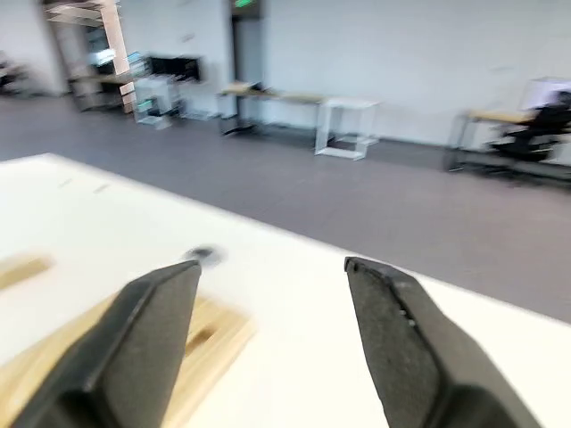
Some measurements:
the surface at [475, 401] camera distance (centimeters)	4.8
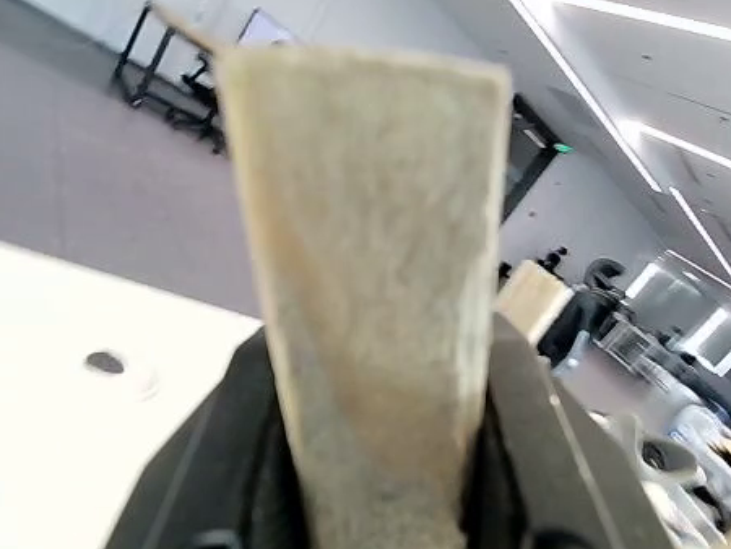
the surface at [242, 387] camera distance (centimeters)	6.3
